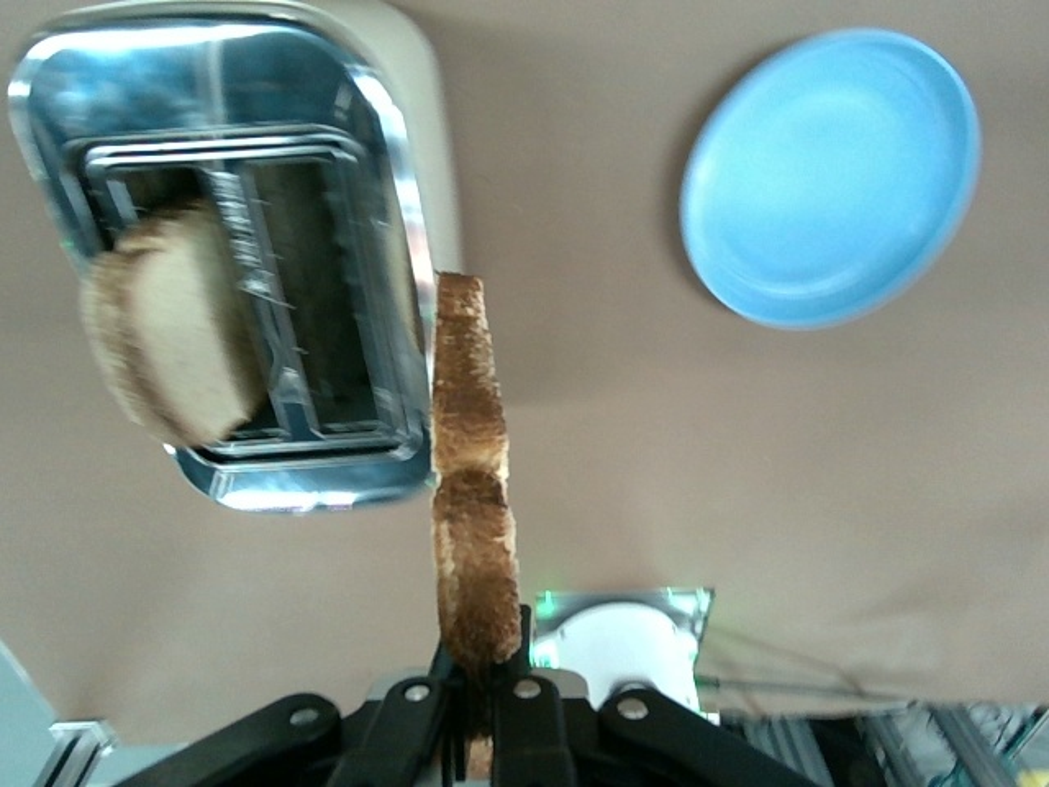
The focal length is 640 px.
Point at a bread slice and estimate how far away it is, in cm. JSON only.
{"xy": [166, 312], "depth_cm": 26.0}
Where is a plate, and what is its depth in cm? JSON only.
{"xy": [831, 171], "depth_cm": 44.1}
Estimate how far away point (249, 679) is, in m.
0.738
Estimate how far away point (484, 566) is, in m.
0.135
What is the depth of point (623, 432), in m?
0.566
